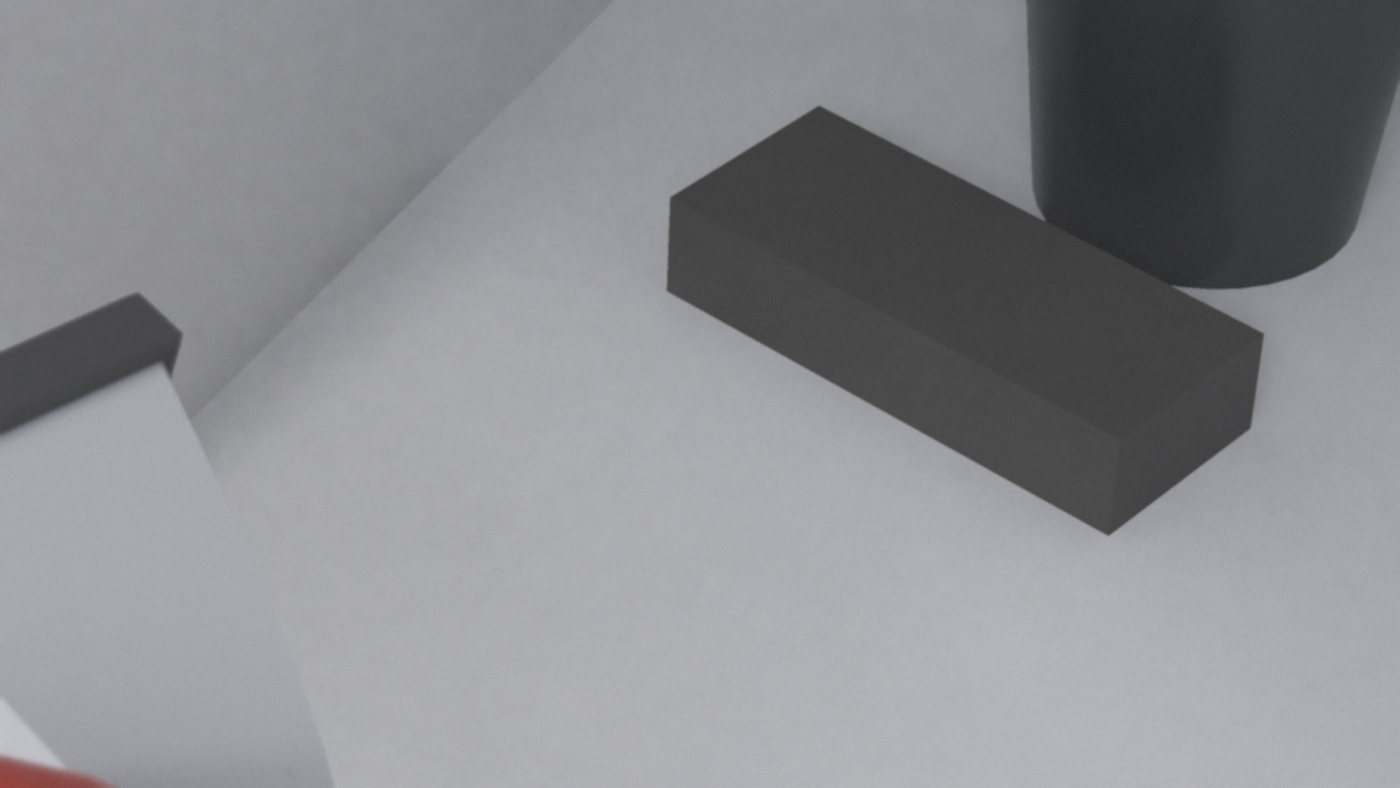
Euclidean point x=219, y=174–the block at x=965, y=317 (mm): 121
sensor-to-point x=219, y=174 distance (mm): 674
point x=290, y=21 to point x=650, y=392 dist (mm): 84
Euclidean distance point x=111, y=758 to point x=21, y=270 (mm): 345
